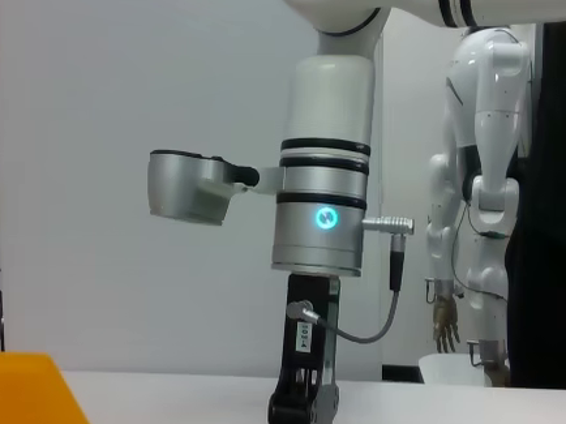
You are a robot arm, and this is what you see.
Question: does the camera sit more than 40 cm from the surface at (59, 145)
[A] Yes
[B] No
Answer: A

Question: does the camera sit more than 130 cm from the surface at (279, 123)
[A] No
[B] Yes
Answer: A

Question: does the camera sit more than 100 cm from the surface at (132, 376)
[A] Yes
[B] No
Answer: B

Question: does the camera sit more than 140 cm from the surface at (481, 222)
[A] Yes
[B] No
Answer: A

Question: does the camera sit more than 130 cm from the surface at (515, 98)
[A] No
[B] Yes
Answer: B

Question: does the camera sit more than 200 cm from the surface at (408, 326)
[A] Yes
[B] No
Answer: A

